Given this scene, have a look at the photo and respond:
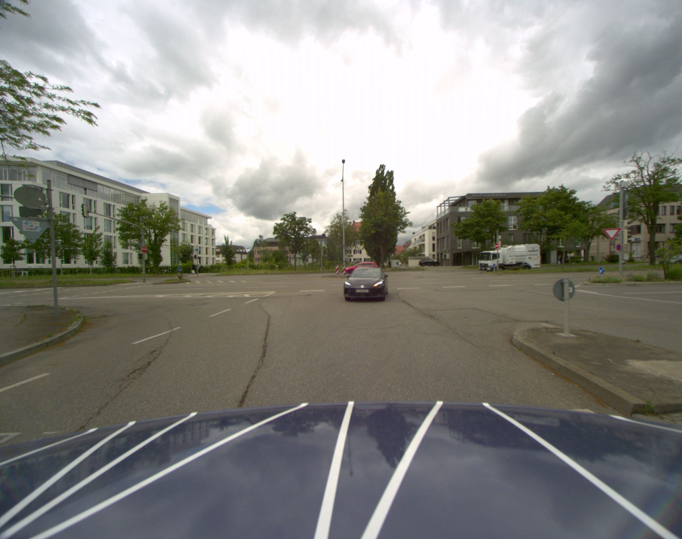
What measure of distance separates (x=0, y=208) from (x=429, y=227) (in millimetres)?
81663

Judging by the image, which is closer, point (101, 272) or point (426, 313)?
point (426, 313)

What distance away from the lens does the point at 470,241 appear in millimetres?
49201

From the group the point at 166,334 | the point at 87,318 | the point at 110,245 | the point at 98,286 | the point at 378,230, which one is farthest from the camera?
the point at 110,245

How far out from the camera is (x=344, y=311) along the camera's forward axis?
31.0 feet

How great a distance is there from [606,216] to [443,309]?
47079 millimetres

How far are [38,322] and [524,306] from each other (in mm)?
15389

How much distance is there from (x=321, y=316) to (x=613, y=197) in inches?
1460

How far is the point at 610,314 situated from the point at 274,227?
116ft

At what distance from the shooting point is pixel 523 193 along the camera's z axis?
132ft

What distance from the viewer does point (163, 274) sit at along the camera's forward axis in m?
39.9

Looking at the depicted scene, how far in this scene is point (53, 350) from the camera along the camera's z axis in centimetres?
597

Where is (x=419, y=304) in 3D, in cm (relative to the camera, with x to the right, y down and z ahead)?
(286, 126, 933)

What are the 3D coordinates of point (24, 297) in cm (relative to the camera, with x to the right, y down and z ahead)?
(-2047, 181, 1799)

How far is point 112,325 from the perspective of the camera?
8594 millimetres

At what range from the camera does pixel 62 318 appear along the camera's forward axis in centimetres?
940

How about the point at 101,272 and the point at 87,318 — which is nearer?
the point at 87,318

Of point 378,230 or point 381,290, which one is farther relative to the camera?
point 378,230

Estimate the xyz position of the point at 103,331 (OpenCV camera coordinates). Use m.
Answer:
(-6.75, 1.76, 7.80)

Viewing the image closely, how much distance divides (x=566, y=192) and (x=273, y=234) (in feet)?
140

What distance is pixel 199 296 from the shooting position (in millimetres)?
14353

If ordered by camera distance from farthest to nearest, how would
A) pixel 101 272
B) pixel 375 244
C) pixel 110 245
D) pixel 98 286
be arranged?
pixel 110 245 > pixel 101 272 > pixel 375 244 > pixel 98 286

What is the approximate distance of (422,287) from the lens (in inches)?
606
